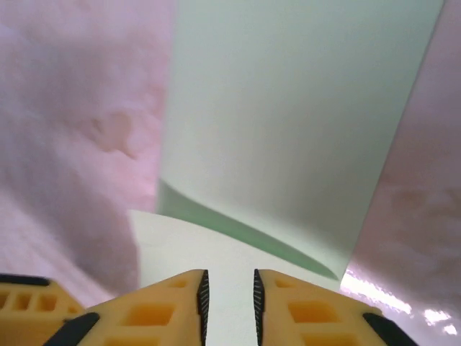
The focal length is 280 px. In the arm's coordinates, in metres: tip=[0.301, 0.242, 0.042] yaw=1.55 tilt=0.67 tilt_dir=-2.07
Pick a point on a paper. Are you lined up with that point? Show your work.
Paper: pixel (175, 246)
Spot straight below the gripper: (275, 250)
Offset right in the picture ≈ -0.059 m
Offset up in the picture ≈ -0.013 m
Picture right, in the arm's axes = (cos(yaw), sin(yaw)) = (cos(1.55), sin(1.55)) = (0.021, 1.000)
Picture up, in the arm's axes = (-sin(yaw), cos(yaw)) = (-1.000, 0.021)
Move = offset right × picture right + offset up × picture up = -0.059 × (0.021, 1.000) + (-0.013) × (-1.000, 0.021) = (0.012, -0.059) m
New position = tip + move = (0.301, 0.242) + (0.012, -0.059) = (0.313, 0.183) m
Distance to move = √(0.012² + (-0.059)²) = 0.060 m
Lined up (within 0.02 m)? 0.060 ≥ 0.02, so no
